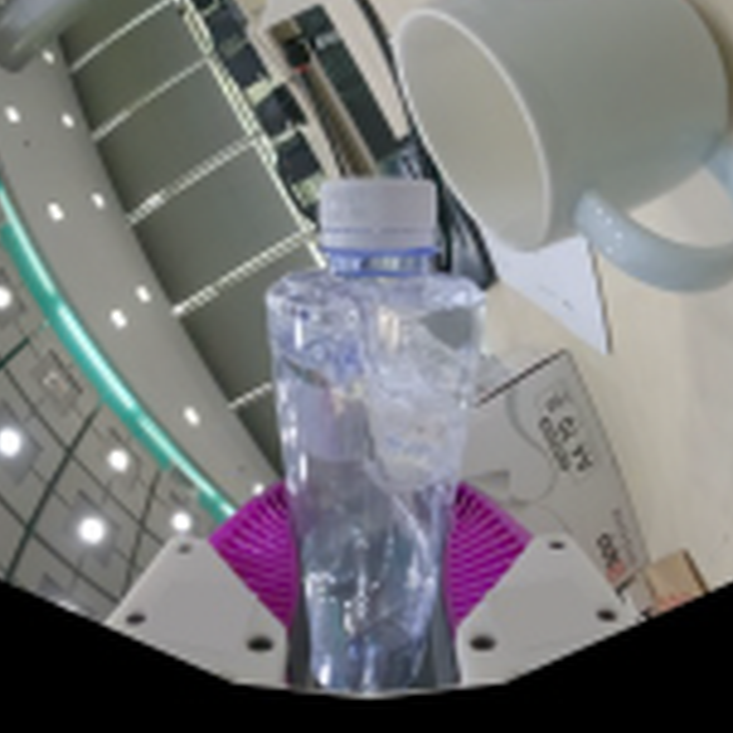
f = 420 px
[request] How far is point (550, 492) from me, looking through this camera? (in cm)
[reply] I'd estimate 38.7 centimeters.
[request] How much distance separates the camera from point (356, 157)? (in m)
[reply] About 1.480 meters.
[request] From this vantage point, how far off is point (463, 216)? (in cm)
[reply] It's roughly 44.4 centimeters from the lens.
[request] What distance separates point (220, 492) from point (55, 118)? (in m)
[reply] ~4.659 meters
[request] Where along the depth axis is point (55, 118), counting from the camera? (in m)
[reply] Around 3.264 meters.
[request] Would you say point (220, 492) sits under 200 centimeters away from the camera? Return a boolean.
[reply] False
